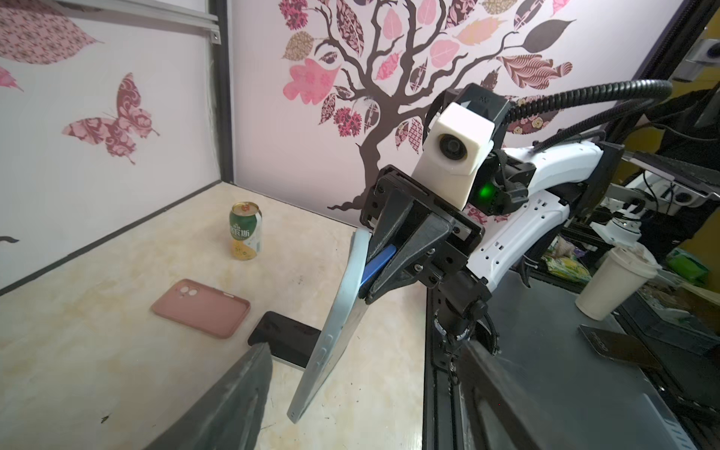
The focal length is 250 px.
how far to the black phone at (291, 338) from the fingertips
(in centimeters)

40.9 centimeters

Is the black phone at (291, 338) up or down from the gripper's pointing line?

down

